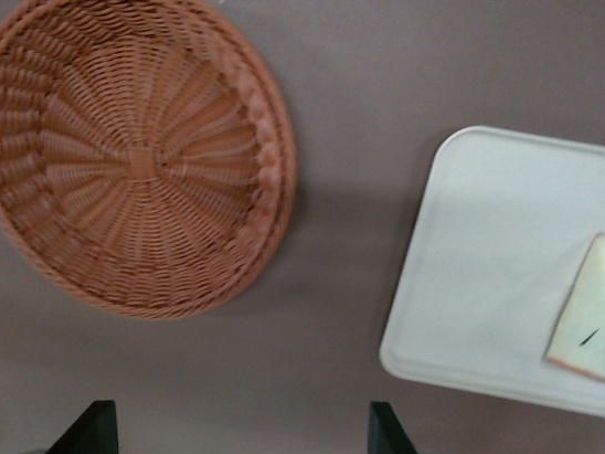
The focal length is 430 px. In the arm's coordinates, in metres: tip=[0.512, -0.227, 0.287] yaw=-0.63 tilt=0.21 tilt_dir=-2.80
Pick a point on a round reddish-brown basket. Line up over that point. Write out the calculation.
Round reddish-brown basket: pixel (134, 140)
Spot straight below the gripper: (297, 229)
Gap right in the picture ≈ -0.153 m
Gap up in the picture ≈ 0.088 m
Picture right, in the arm's axes = (cos(yaw), sin(yaw)) = (cos(-0.63), sin(-0.63)) = (0.808, -0.589)
Picture up, in the arm's axes = (-sin(yaw), cos(yaw)) = (0.589, 0.808)
Move = gap right · picture right + gap up · picture up = -0.153 · (0.808, -0.589) + 0.088 · (0.589, 0.808) = (-0.072, 0.161) m
New position = tip + move = (0.512, -0.227) + (-0.072, 0.161) = (0.440, -0.066) m
Length of the move = √((-0.072)² + 0.161²) = 0.176 m
Lined up before moving (within 0.02 m)? 0.176 ≥ 0.02, so no
